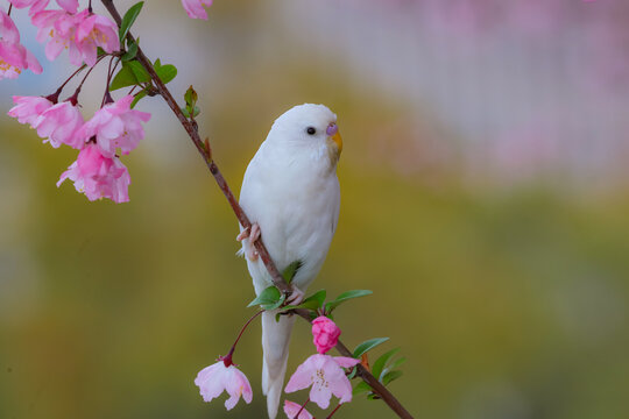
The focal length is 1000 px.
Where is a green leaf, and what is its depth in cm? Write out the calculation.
Position in the image: (346, 298)
Edge pixels: (325, 307), (372, 291)
Size in the image = √((372 − 325)² + (307 − 291)²) = 50 px
Physical size ≈ 2.4 cm
Distance from the camera = focal length × physical size ÷ size in the image = 1000 × 2.4 ÷ 50 = 48.0 cm
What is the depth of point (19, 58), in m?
0.495
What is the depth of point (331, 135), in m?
0.554
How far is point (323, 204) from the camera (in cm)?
58.3
